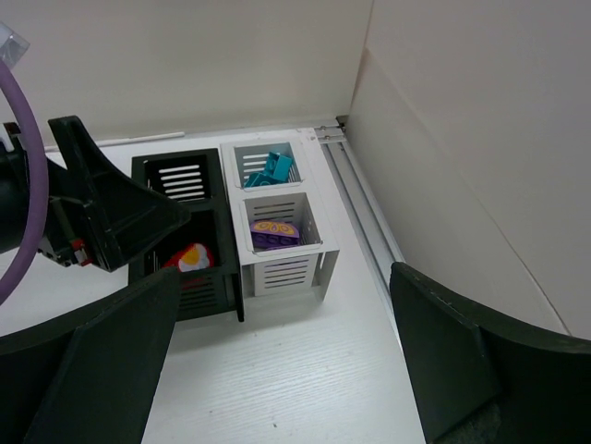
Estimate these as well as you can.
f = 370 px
The approach depth from the fingertips to the white bins at [286, 268] is about 15cm.
